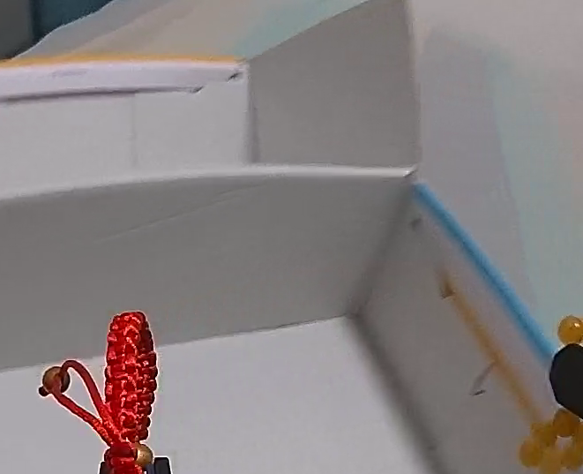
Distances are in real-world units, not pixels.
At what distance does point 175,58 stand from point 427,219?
0.963 ft

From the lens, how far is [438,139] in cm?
74.5

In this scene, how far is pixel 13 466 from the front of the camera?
0.768 ft

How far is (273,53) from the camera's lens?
476 mm

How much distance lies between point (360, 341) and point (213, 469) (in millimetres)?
146

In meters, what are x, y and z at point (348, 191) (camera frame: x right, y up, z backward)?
(0.033, 0.026, -0.308)

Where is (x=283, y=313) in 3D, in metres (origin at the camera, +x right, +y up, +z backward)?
(-0.005, -0.050, -0.353)

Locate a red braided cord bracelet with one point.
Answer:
[130, 390]

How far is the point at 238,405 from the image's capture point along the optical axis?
0.997 feet

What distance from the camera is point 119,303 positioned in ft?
0.933

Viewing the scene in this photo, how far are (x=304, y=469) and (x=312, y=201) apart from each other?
0.482 ft

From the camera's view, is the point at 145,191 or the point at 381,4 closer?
the point at 145,191

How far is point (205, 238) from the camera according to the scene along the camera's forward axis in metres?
0.284

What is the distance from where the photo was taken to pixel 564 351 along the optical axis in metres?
0.153

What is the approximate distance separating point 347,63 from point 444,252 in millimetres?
157

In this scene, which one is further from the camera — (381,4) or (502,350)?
(381,4)

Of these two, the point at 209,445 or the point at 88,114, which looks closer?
the point at 209,445

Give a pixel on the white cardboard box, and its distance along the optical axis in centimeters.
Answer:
[223,442], 28.2 centimeters

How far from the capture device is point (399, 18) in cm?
32.9
